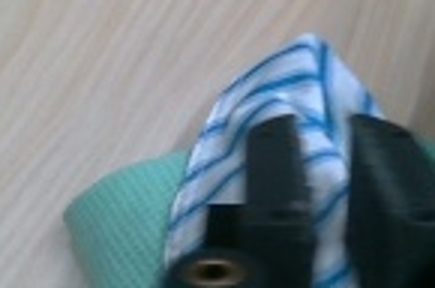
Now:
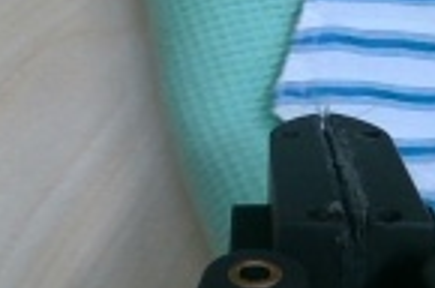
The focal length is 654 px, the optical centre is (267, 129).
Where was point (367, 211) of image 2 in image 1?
on the gripper
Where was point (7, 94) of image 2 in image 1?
out of view
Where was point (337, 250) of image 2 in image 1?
on the gripper
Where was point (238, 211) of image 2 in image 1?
on the gripper
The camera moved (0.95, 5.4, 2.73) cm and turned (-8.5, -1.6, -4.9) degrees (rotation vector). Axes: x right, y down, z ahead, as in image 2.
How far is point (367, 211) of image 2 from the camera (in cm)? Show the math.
Same point in image 1: it moves with the camera, so can't triangulate
Depth ≈ 8.2 cm
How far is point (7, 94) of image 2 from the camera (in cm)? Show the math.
Same point in image 1: out of view, so can't triangulate
Depth ≈ 17.0 cm
